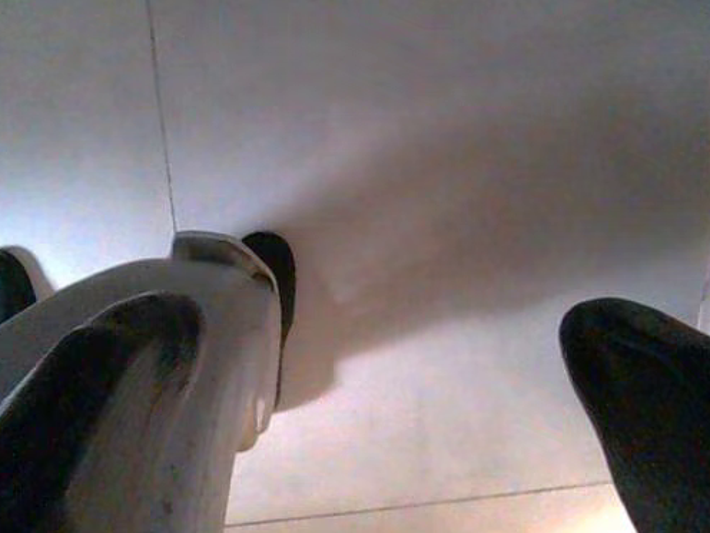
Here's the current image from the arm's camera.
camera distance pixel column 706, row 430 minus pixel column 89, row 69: -48 centimetres.
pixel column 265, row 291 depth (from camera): 27 centimetres.
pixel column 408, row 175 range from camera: 59 centimetres.
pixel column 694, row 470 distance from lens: 7 centimetres.
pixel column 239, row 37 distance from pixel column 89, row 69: 15 centimetres.
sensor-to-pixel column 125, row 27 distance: 55 centimetres.
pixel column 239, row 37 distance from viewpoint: 56 centimetres.
